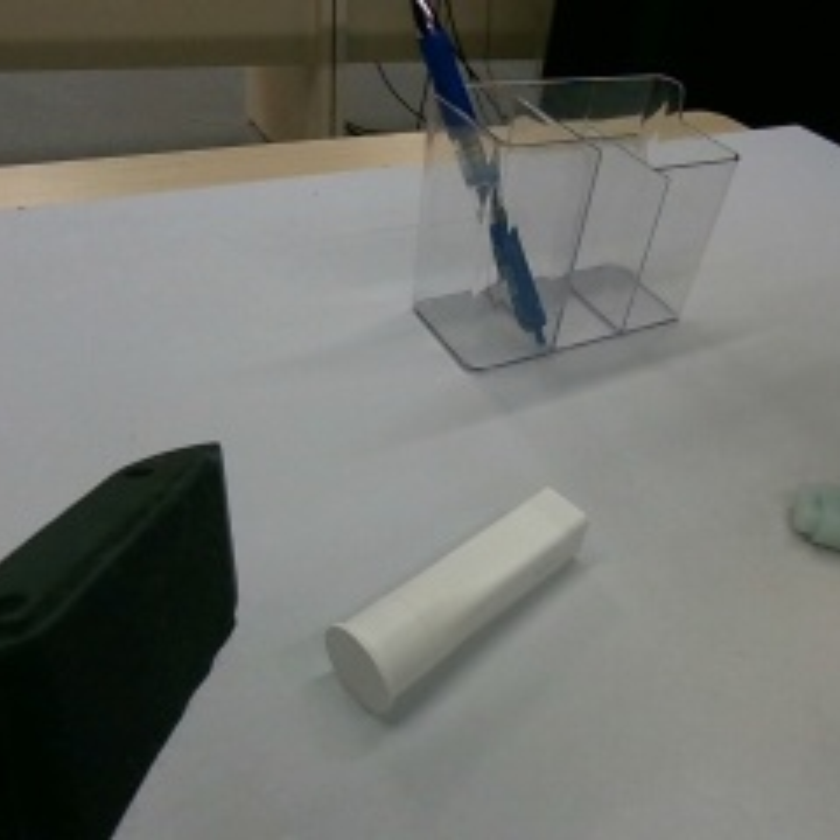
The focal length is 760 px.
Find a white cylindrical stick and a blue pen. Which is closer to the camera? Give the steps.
White cylindrical stick: at (460, 596), depth: about 21.5 cm
Blue pen: at (484, 194), depth: about 28.3 cm
Depths: 21.5 < 28.3
Answer: white cylindrical stick
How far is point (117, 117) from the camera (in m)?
2.04
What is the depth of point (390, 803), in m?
0.19
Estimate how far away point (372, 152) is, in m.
0.54
